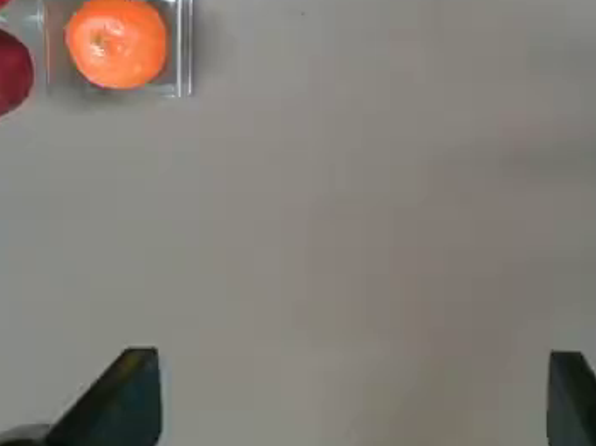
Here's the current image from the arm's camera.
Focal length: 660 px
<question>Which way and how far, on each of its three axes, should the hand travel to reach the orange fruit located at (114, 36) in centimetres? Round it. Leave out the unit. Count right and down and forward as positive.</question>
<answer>(-21, -9, 35)</answer>
